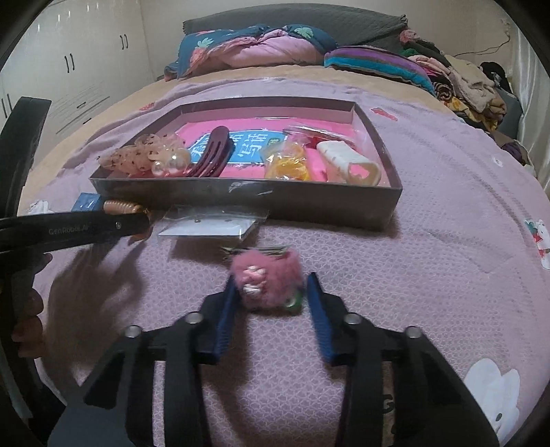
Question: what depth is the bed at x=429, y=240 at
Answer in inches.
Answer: 5.3 inches

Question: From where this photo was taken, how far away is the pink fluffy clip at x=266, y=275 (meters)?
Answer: 0.103 meters

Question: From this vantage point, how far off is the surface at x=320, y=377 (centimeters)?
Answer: 8.7 centimeters

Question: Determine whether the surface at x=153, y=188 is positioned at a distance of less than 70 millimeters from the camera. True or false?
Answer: false

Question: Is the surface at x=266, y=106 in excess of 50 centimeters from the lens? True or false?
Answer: false

